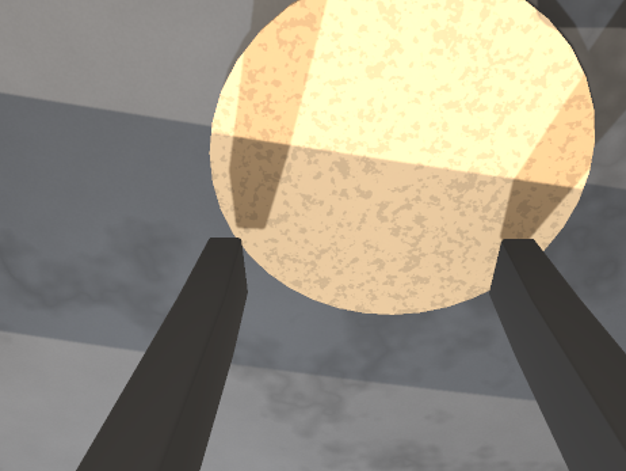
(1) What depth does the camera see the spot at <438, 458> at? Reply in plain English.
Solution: The spot at <438, 458> sits about 202 mm away.
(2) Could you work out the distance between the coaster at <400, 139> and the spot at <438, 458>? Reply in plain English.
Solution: ~149 mm
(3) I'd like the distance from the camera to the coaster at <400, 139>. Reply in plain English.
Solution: The depth is 117 mm.
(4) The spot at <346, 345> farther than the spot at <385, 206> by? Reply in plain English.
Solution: Depth difference is 38 mm.
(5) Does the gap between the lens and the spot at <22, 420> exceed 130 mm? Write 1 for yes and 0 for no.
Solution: 1
